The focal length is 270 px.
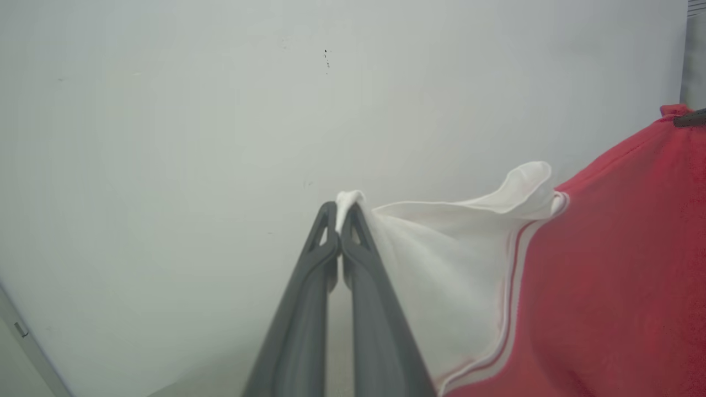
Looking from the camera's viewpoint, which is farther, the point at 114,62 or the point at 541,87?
the point at 541,87

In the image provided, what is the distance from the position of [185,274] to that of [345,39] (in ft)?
2.045

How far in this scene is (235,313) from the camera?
633 mm

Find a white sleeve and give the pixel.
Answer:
(440,258)

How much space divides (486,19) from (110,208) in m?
0.936

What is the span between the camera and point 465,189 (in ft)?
2.271

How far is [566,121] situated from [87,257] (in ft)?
3.947

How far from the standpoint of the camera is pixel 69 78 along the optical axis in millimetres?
432

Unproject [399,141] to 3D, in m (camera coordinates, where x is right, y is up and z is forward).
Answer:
(0.107, 0.111, 0.637)

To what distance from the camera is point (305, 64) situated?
568 mm

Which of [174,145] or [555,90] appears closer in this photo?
[174,145]

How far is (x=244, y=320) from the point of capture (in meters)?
0.640

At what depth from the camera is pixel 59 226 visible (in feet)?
1.723

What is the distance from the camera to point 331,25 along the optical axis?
22.10 inches

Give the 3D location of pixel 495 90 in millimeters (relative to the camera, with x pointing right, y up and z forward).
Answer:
(351, 245, 667)

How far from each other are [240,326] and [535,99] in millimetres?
934

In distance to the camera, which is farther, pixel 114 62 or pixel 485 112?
pixel 485 112

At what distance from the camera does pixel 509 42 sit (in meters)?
0.657
